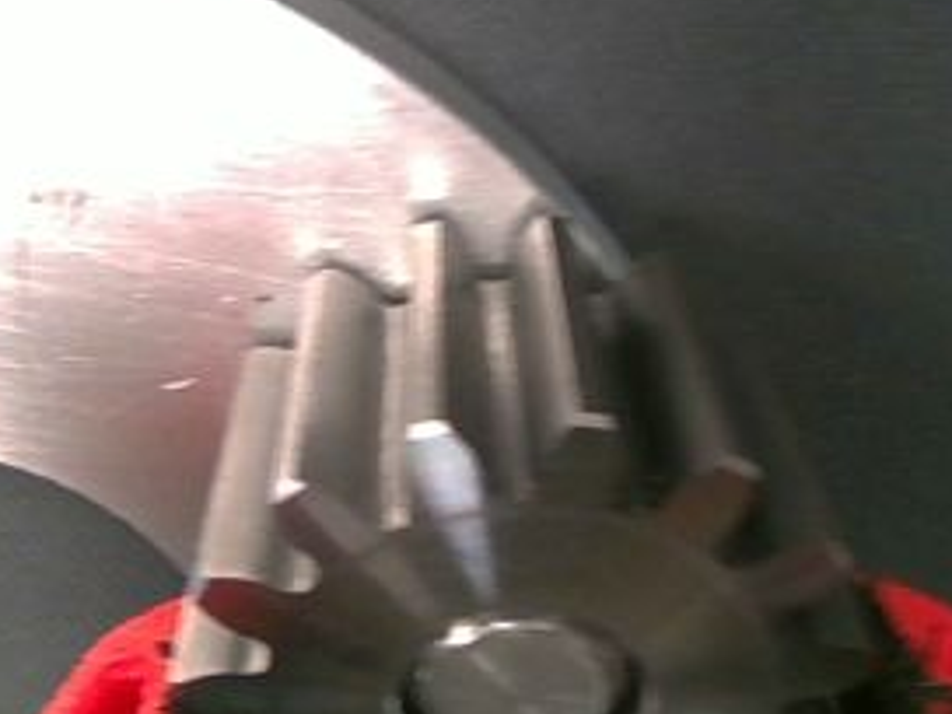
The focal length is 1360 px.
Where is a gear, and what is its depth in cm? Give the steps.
Location: (540, 666)
Opposite edges: (216, 498), (859, 667)
Apparent size = sqrt((859 - 216)**2 + (667 - 498)**2) = 665 px
Real size ~ 4.0 cm
Distance from the camera = focal length * real size / apparent size = 1360 * 4.0 / 665 = 8.2 cm
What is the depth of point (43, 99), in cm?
9.8
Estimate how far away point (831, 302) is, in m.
0.11
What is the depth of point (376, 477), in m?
0.08
